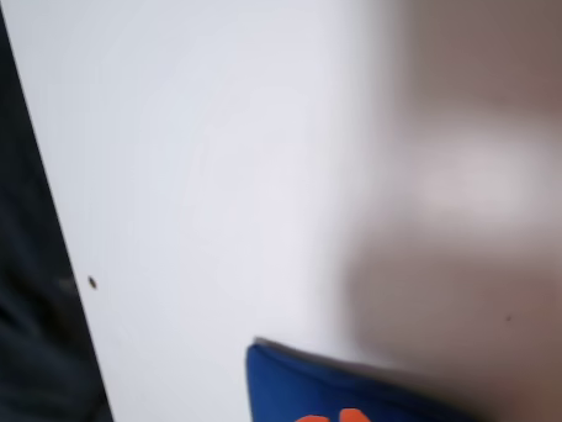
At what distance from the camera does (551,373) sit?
110mm

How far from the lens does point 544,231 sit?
98 mm

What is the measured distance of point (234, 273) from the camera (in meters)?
0.173

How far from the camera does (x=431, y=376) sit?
13.4cm

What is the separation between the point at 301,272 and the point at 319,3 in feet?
0.282

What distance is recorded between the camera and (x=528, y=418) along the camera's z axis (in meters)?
0.119

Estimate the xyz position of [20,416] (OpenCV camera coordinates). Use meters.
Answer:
(-0.275, 0.217, 0.474)

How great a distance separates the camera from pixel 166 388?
244 millimetres

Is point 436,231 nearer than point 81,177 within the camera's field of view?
Yes

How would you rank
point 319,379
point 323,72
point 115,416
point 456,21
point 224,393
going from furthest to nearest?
point 115,416 → point 224,393 → point 319,379 → point 323,72 → point 456,21

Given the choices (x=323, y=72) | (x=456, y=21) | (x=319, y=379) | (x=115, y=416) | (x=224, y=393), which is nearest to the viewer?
(x=456, y=21)

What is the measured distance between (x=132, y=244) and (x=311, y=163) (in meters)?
0.116

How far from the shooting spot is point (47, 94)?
207 millimetres

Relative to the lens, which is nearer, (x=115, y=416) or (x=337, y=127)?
(x=337, y=127)

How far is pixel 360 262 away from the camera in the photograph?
0.440 ft

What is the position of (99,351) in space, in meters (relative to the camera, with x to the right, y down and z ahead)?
(-0.114, 0.088, 0.281)

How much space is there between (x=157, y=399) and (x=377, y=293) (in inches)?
7.09

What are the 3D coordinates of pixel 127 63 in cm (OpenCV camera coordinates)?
(-5.7, -5.5, 16.5)

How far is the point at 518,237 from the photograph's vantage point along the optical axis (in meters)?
0.103

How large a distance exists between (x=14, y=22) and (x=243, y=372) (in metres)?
0.189

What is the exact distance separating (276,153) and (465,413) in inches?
3.98

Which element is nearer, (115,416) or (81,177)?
(81,177)

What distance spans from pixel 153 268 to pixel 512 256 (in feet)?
0.514
